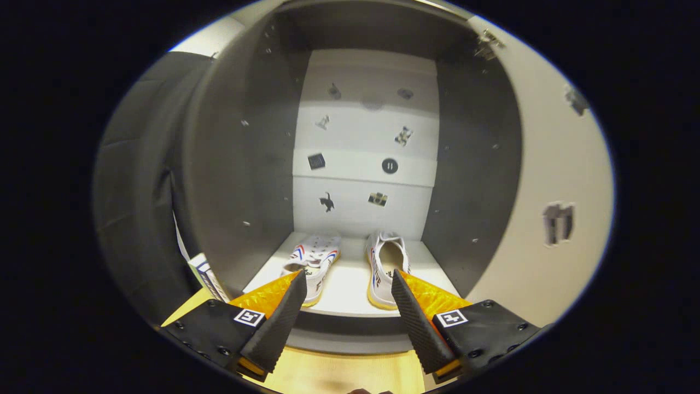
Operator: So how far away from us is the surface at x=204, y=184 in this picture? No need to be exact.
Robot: Around 14 centimetres.
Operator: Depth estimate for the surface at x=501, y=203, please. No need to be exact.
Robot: Maybe 18 centimetres.
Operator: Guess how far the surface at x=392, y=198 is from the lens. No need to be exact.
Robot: The camera is 42 centimetres from the surface at x=392, y=198.
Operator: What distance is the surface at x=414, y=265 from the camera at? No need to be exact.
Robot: About 33 centimetres from the camera.
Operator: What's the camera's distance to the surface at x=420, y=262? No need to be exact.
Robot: Approximately 34 centimetres.
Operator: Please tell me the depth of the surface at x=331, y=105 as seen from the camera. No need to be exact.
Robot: Maybe 36 centimetres.
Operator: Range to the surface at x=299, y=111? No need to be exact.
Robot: It's 36 centimetres away.
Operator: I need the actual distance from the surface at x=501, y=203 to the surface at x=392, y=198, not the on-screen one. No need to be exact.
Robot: Looks like 26 centimetres.
